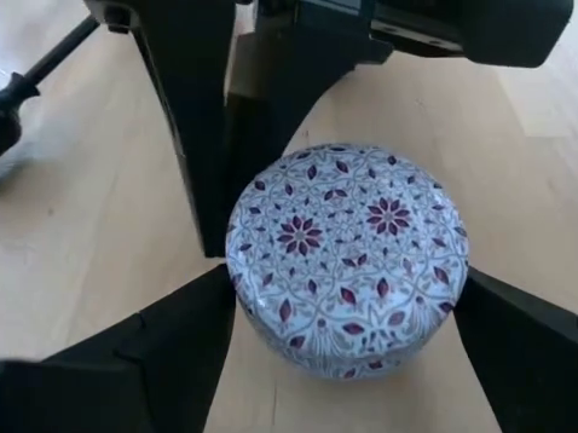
Input: Depth reading at the patterned lid? Round it. Use a full sentence.
Output: Along the camera's viewing axis, the patterned lid is 9 cm out.
Input: More than 3 cm wide: is that true of the patterned lid? Write 1 for yes and 0 for no.
Output: 1
